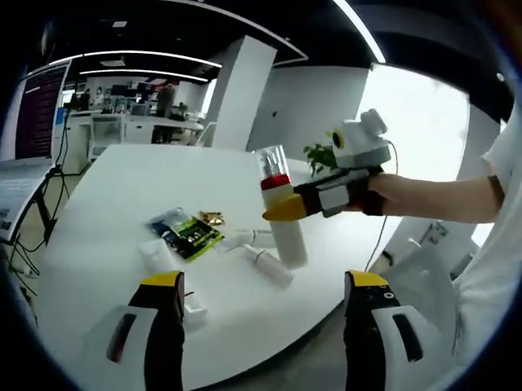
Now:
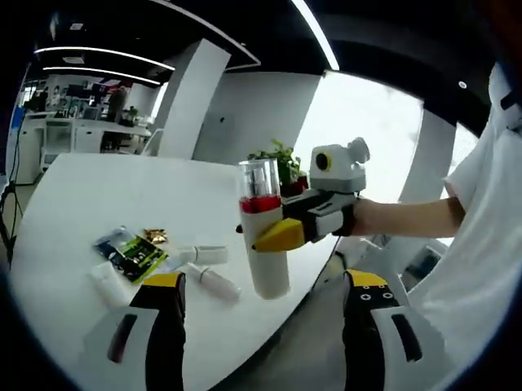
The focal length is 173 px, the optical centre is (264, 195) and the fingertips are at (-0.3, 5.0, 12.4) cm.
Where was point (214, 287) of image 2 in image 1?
[268, 269]
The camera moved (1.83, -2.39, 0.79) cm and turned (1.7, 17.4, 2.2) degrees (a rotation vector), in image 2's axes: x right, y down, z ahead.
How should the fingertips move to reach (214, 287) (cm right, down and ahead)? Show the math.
Same point in image 1: (268, 269)
Lens distortion: too large to triangulate
Depth ≈ 29.7 cm
Right of the camera ≈ -9.9 cm
Down from the camera ≈ 18.1 cm
From the fingertips = (right, down, depth) − fingertips = (-9.9, 18.1, 29.7) − (-0.3, 5.0, 12.4) = (-9.6, 13.1, 17.3) cm
Between the fingers? no
